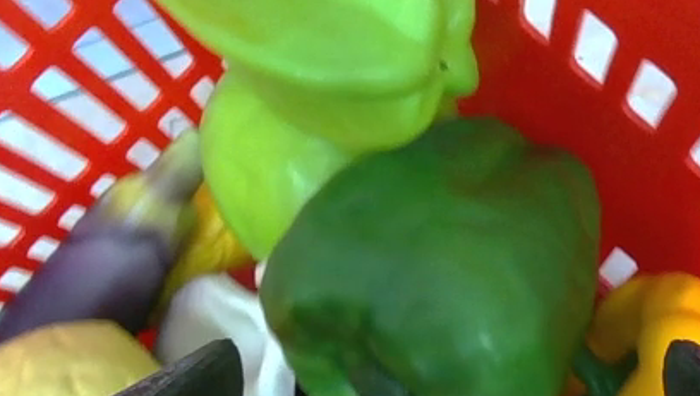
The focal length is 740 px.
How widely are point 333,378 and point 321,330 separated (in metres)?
0.022

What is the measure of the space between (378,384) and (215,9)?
8.5cm

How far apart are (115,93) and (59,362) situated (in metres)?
0.082

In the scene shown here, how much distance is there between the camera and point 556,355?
0.500 ft

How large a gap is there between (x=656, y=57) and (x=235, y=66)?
0.281 ft

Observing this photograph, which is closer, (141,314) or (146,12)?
(146,12)

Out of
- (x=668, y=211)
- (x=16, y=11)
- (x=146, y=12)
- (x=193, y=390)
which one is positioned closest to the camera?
(x=193, y=390)

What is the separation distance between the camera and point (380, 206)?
0.159 m

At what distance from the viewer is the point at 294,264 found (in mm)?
156

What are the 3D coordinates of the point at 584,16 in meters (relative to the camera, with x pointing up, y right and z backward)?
(0.037, 0.047, -0.146)

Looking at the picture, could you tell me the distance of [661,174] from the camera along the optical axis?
0.164m

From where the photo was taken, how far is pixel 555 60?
166 mm

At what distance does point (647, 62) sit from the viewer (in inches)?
5.48

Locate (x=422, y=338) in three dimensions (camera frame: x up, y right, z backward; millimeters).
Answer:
(-28, 15, -145)

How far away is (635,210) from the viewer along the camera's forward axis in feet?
0.611

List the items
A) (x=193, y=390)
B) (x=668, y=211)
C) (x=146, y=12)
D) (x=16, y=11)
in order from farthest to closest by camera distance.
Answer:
(x=146, y=12), (x=16, y=11), (x=668, y=211), (x=193, y=390)

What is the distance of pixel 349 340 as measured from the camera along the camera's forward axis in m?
0.157

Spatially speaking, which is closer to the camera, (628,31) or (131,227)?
(628,31)

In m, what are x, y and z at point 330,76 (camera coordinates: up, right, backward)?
(0.024, -0.003, -0.153)

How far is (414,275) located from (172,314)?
0.122 metres

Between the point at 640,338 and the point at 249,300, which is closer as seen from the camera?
the point at 640,338

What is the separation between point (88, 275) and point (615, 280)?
165 millimetres

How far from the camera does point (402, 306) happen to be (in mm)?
147
